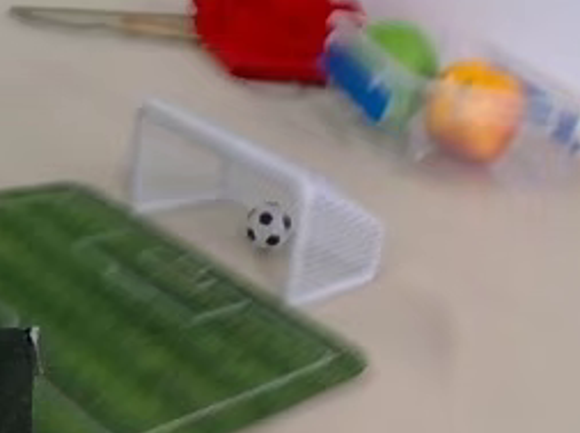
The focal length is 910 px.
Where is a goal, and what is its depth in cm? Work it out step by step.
Pixel: (255, 195)
Edge pixels: (133, 138), (371, 280)
Size in the image = sqrt((371 - 133)**2 + (280 - 138)**2) = 277 px
Real size ~ 13.5 cm
Distance from the camera = focal length * real size / size in the image = 910 * 13.5 / 277 = 44.4 cm
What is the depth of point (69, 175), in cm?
48.7
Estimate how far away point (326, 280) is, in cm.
41.5
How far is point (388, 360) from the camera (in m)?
0.379
